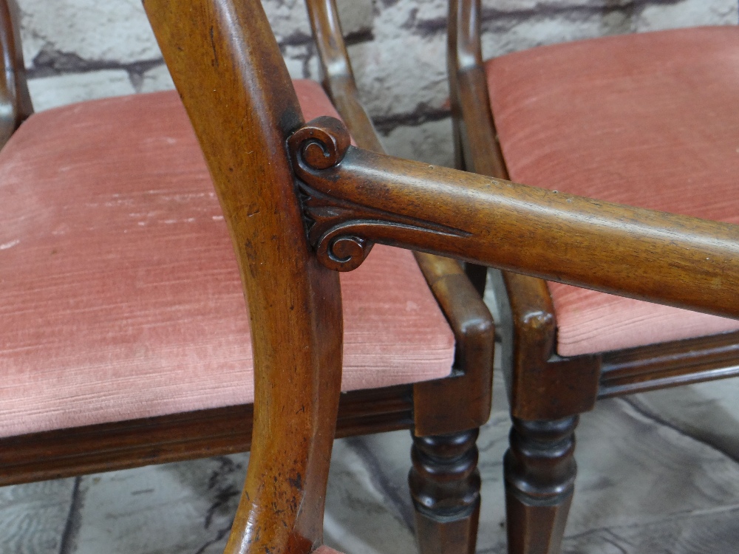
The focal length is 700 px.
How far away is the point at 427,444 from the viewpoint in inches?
26.7

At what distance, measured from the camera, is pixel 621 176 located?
0.70 metres

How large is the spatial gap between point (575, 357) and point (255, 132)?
410mm

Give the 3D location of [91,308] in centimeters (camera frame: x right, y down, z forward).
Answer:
(-23, 3, 59)

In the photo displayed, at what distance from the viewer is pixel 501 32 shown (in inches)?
52.6

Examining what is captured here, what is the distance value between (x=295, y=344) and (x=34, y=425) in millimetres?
287

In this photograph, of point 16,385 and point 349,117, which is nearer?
point 16,385

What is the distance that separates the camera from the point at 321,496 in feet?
1.55

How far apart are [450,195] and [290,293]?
0.10 m

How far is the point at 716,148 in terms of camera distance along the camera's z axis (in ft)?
2.39

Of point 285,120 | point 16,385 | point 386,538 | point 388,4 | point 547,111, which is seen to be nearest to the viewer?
point 285,120

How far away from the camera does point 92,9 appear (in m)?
1.21

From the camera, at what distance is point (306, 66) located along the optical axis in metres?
1.32

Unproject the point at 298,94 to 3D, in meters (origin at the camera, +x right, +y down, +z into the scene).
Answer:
(-0.09, -0.23, 0.89)

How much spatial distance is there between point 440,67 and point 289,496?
108cm

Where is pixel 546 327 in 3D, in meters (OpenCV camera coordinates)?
(0.16, 0.04, 0.62)

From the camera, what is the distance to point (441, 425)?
0.64 meters

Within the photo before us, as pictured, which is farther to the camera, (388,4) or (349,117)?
(388,4)

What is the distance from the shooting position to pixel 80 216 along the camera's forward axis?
2.28 feet

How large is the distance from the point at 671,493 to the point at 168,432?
0.82 m

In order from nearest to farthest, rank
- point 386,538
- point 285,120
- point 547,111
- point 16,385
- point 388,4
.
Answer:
1. point 285,120
2. point 16,385
3. point 547,111
4. point 386,538
5. point 388,4

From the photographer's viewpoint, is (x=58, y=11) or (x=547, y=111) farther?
(x=58, y=11)

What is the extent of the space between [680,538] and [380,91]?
92 cm
